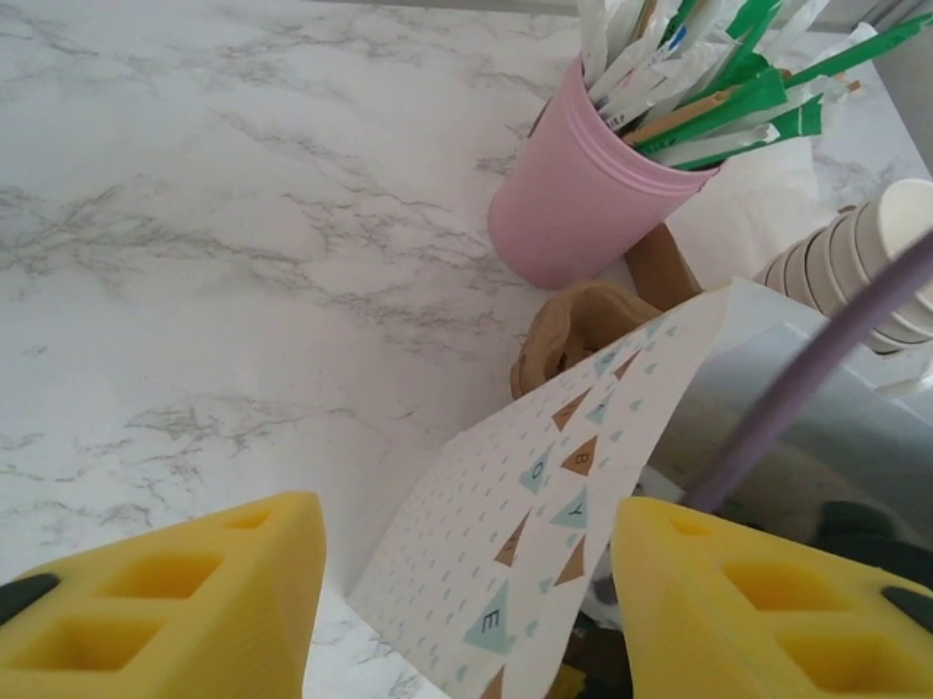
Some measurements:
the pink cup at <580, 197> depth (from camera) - 34.5 centimeters.
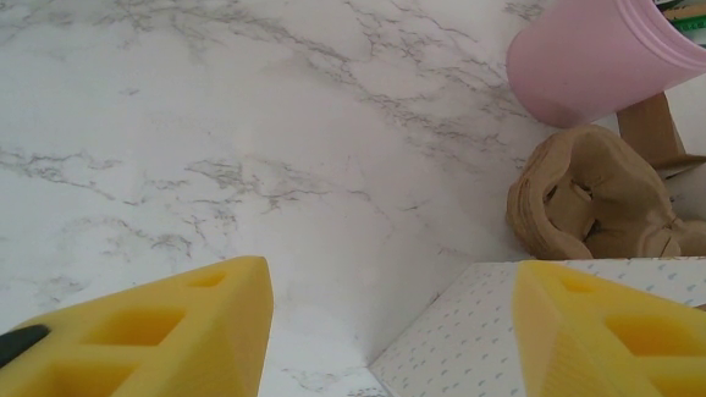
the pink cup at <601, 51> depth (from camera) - 33.1 centimeters.
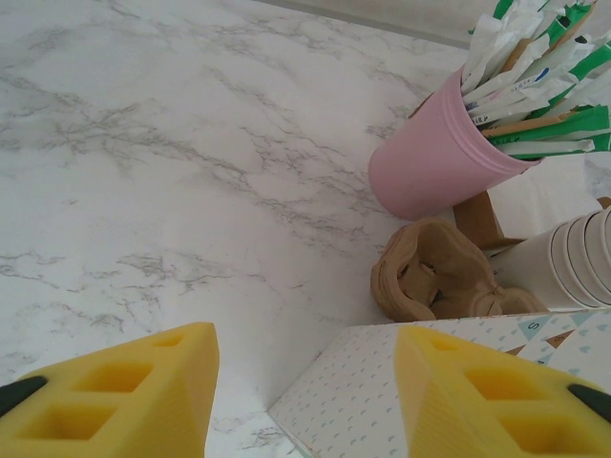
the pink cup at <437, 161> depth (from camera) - 34.0 centimeters.
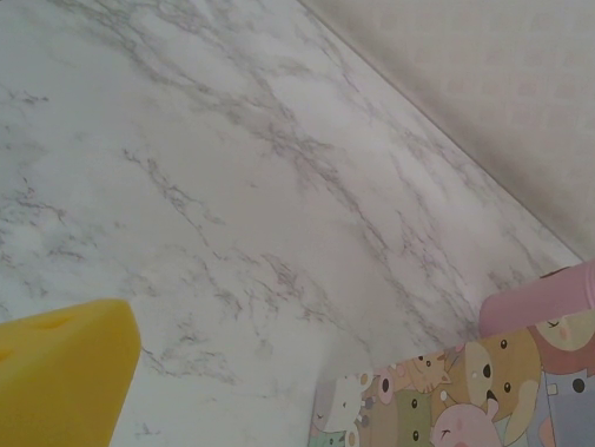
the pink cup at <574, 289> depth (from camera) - 45.2 centimeters.
